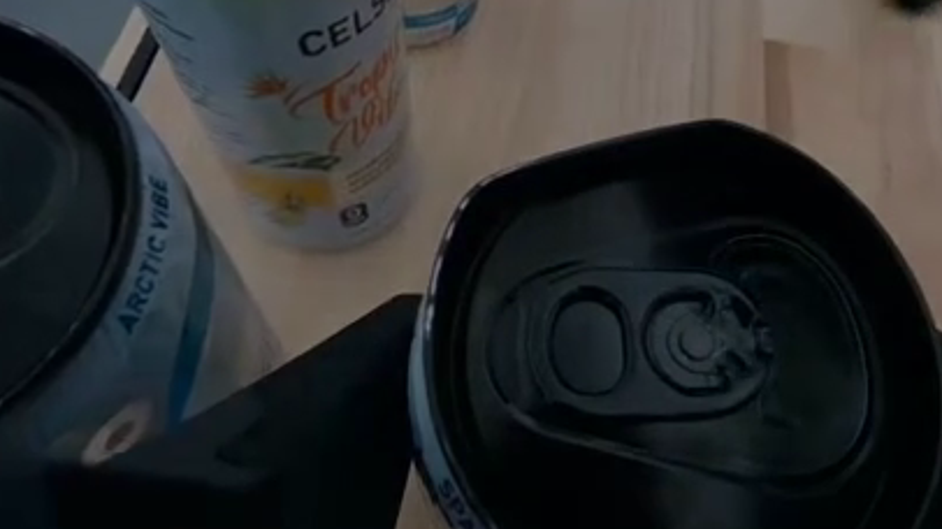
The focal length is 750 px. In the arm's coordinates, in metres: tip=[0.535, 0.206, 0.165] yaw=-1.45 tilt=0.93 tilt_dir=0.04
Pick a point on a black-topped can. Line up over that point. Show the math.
Black-topped can: at (676, 353)
Going straight down, the gripper lands at: (652, 340)
Error right in the image: about -0.001 m
Error up in the image: about -0.011 m
Image right, in the arm's axes = (cos(yaw), sin(yaw)) = (cos(-1.45), sin(-1.45)) = (0.121, -0.993)
Image up, in the arm's axes = (-sin(yaw), cos(yaw)) = (0.993, 0.121)
Move = error right * image right + error up * image up = -0.001 * (0.121, -0.993) + (-0.011) * (0.993, 0.121) = (-0.011, 0.000) m
New position = tip + move = (0.535, 0.206) + (-0.011, 0.000) = (0.524, 0.206) m
Length of the move = sqrt((-0.011)^2 + 0.000^2) = 0.011 m
Lined up already (within 0.02 m)? 0.011 < 0.02, so yes
